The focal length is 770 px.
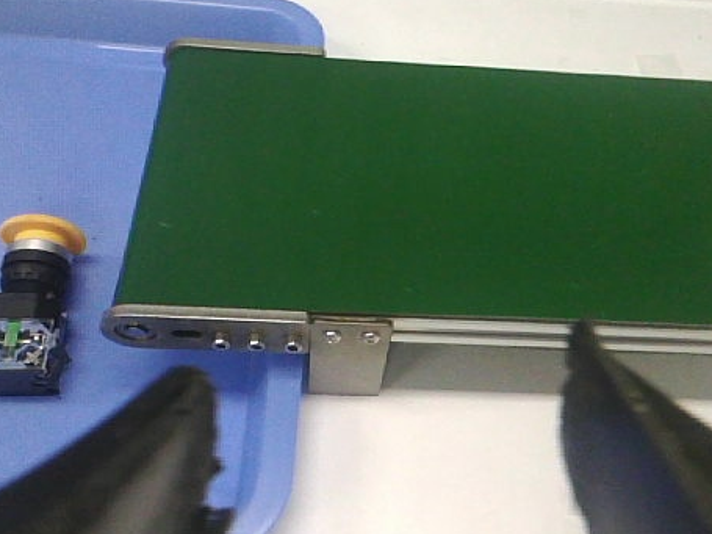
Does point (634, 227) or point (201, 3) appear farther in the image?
point (201, 3)

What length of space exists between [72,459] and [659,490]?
65 mm

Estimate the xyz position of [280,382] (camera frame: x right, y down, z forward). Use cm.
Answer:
(-3.3, 5.0, 34.0)

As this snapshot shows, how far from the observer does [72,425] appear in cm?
34.6

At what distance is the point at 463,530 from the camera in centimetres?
34.1

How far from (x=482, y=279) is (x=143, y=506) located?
0.802ft

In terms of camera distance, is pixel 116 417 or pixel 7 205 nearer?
pixel 116 417

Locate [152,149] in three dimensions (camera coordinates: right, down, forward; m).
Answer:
(-0.092, -0.053, 0.352)

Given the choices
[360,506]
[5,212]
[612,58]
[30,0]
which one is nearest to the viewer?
[360,506]

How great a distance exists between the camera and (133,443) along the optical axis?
0.093 metres

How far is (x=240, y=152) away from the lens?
353 millimetres

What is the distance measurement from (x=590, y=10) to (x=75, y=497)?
53.6 cm

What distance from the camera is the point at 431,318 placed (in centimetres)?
31.3

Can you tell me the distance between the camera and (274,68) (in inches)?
15.07

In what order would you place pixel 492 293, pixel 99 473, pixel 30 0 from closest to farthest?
pixel 99 473 → pixel 492 293 → pixel 30 0

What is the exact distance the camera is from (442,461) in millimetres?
357

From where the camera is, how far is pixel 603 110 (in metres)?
0.386

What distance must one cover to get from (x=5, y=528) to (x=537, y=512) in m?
0.308

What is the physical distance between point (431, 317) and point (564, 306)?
5.8 centimetres

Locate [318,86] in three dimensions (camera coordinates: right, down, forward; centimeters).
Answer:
(-1.9, -8.9, 37.9)

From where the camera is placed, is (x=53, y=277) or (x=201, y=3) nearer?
(x=53, y=277)

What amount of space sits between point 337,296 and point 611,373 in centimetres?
21.7

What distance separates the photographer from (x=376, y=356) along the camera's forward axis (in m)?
0.334
